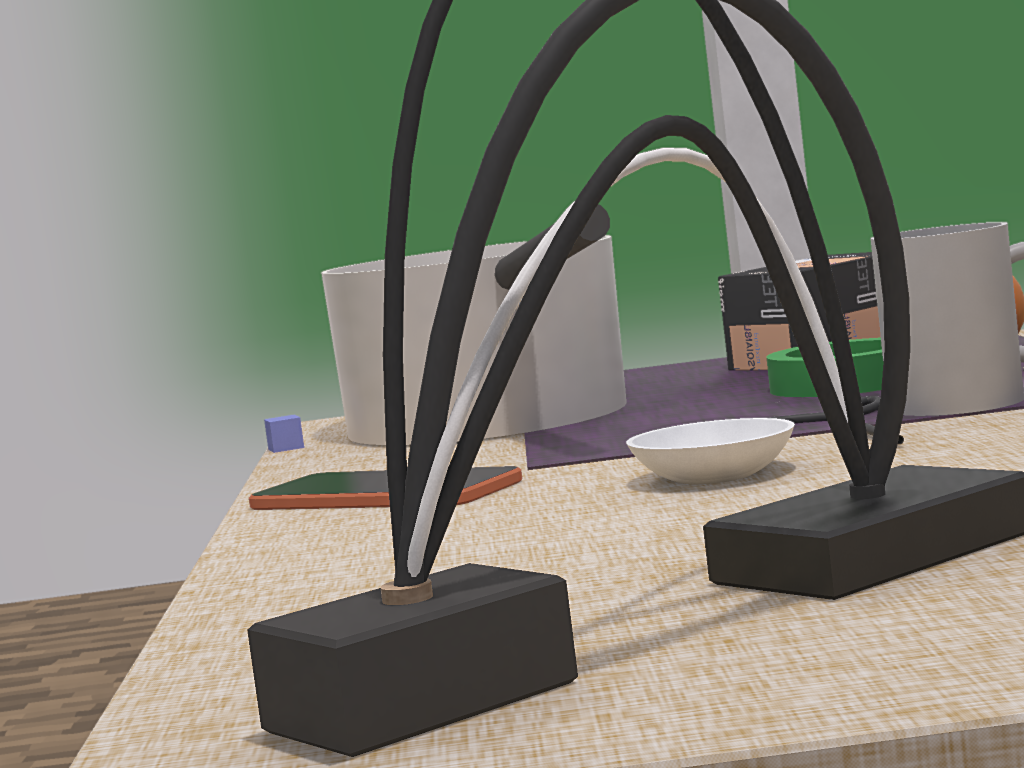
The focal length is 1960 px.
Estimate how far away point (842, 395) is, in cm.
79.8
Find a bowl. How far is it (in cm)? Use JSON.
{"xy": [712, 457], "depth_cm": 98.2}
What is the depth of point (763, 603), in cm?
73.5
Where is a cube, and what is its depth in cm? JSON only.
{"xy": [284, 433], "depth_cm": 133.7}
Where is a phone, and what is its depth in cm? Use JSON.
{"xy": [368, 489], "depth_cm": 107.2}
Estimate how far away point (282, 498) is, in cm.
108.9
